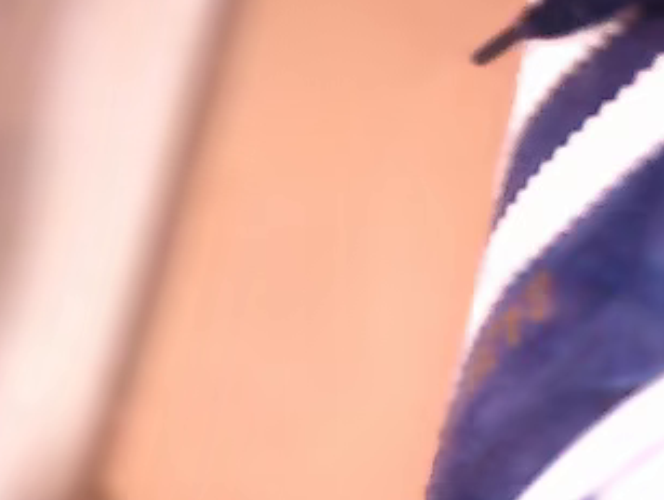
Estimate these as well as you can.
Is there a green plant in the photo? No, there is no green plant in view.
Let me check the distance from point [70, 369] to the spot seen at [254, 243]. 0.084 m
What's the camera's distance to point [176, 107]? 0.398 m
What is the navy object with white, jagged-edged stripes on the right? Probably a sneaker
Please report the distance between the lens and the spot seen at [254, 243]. 0.386 m
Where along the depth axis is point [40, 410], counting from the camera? 0.374 m
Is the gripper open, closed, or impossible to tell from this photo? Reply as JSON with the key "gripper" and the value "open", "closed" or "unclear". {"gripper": "unclear"}
